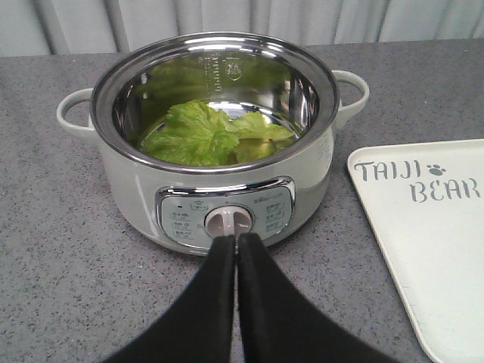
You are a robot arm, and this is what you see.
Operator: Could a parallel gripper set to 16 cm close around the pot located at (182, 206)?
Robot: no
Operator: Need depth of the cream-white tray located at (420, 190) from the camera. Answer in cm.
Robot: 43.0 cm
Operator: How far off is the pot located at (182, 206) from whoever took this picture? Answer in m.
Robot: 0.297 m
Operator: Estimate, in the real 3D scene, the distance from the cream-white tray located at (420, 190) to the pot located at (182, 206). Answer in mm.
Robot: 287 mm
